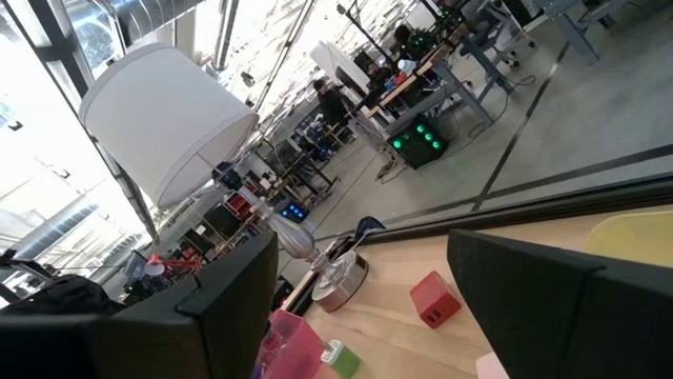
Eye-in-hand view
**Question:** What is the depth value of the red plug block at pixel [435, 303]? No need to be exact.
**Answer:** 39cm

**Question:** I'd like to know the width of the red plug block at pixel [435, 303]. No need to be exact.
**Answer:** 4cm

